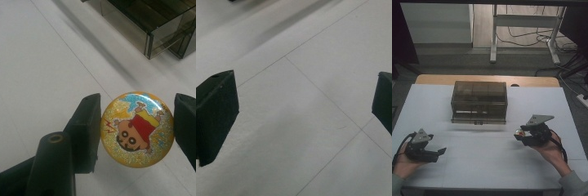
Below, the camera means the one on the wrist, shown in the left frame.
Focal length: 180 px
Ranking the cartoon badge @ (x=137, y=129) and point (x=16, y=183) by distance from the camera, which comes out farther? the cartoon badge @ (x=137, y=129)
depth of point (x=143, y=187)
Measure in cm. approx. 14 centimeters
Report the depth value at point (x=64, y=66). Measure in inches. approx. 8 inches
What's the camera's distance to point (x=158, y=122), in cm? approx. 8 centimeters
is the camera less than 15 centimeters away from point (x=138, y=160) yes
